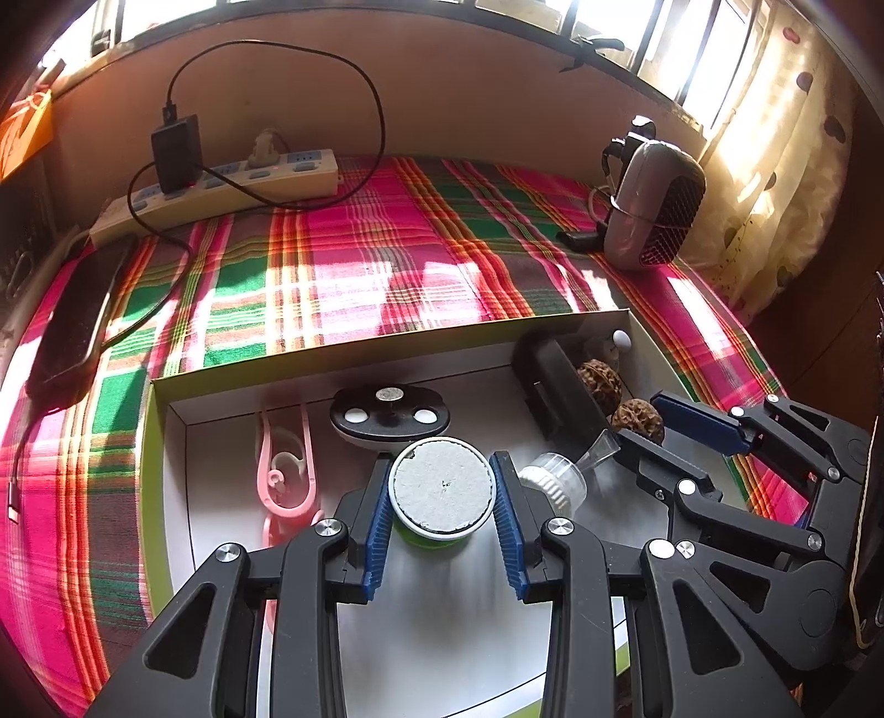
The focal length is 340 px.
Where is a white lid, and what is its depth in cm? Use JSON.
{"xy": [441, 487], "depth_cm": 10.1}
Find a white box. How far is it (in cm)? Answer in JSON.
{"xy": [342, 353], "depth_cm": 12.4}
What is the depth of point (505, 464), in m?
0.108
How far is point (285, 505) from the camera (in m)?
0.103
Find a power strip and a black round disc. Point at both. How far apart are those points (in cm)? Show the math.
Power strip: at (221, 185), depth ~ 21.2 cm
Black round disc: at (389, 415), depth ~ 12.4 cm
Difference across the image ~ 24.5 cm
Depth difference = 21.2 - 12.4 = 8.8 cm
Distance = sqrt(difference across the image**2 + depth difference**2) = sqrt(24.5**2 + 8.8**2) = 26.0 cm
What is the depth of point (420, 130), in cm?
33.7
